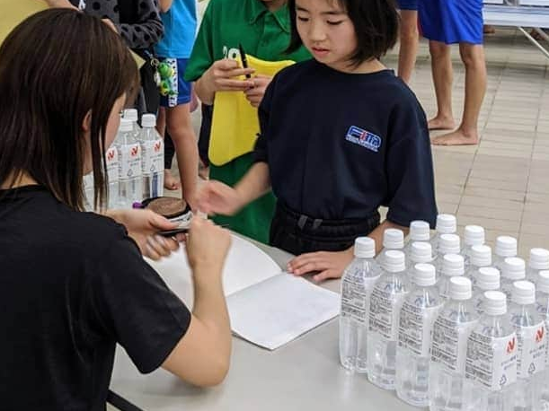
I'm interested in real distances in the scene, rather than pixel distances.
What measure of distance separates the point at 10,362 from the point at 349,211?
40.5 inches

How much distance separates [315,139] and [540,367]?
2.87 ft

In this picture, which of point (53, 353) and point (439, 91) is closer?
point (53, 353)

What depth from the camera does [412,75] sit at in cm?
756

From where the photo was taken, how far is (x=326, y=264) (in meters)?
2.14

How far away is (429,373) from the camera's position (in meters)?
1.67

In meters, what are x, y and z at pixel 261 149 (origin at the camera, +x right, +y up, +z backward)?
(-0.03, 0.14, -2.49)

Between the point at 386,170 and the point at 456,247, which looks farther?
the point at 386,170

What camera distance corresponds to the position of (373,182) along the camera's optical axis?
7.54ft

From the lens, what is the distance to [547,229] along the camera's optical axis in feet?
15.3

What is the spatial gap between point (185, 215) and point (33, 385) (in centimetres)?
85

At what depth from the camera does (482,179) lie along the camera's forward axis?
5.32 metres

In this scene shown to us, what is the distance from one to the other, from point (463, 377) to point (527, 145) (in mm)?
4596

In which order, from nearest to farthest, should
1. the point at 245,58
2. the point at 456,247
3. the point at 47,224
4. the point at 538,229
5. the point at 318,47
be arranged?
the point at 47,224 < the point at 456,247 < the point at 318,47 < the point at 245,58 < the point at 538,229

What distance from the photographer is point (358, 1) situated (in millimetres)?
2135

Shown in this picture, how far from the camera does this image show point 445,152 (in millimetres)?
5774

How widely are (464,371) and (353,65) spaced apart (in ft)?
2.98

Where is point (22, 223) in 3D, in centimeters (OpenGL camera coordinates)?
(-37, -3, -146)

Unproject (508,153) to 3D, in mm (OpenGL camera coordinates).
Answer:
(1341, 297, -5797)

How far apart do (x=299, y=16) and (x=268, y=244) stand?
59 centimetres

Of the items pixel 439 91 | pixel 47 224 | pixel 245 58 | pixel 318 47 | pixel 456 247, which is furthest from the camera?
pixel 439 91

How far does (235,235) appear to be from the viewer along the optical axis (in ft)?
7.85

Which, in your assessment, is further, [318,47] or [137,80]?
[318,47]
